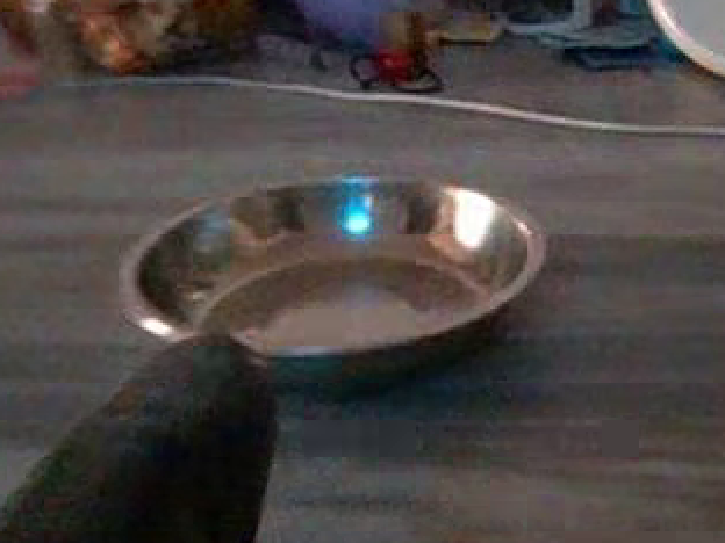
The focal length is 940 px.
(1) How far from the camera would you say the bowl at (333, 268) is? No need to be exact. Use a full sentence.
Solution: The bowl at (333, 268) sits 36 cm from the camera.
(2) How far from the camera would you say the point at (540, 172) is? No need to be exact. Use a full sentence.
Solution: The point at (540, 172) sits 45 cm from the camera.
(3) How far from the camera would you say the point at (389, 490) is? No need to be exact. Use a full sentence.
Solution: The point at (389, 490) sits 24 cm from the camera.
(4) How far from the camera would you say the point at (333, 407) is? No need to be exact. Use a full sentence.
Solution: The point at (333, 407) sits 28 cm from the camera.
